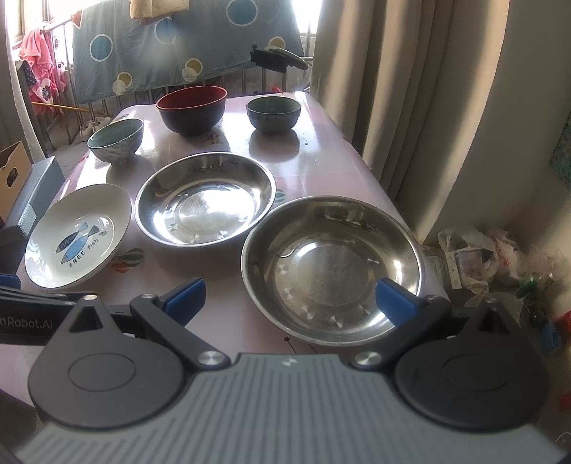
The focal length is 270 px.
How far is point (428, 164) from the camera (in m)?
0.823
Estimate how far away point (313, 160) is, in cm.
53.1
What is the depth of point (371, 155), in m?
0.823
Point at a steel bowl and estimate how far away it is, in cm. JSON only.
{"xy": [205, 198], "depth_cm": 40.1}
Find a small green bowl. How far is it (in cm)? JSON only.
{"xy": [272, 115], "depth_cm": 54.0}
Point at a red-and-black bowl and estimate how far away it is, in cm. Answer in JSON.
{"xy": [189, 111], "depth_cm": 49.3}
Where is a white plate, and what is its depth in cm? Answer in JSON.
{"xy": [78, 234], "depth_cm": 34.5}
